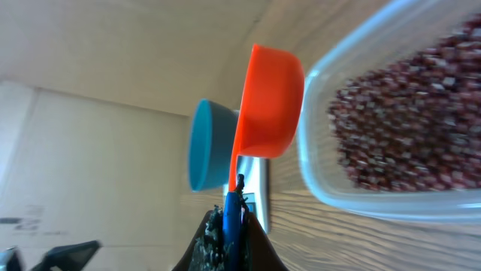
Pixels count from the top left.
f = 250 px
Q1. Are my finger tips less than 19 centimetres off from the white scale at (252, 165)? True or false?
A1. False

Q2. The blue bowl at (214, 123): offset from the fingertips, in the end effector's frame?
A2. Left by 3.9 centimetres, down by 6.9 centimetres, forward by 27.8 centimetres

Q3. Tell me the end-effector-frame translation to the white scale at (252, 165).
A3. Right by 2.2 centimetres, down by 14.3 centimetres, forward by 27.6 centimetres

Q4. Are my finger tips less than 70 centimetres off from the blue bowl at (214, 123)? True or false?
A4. True

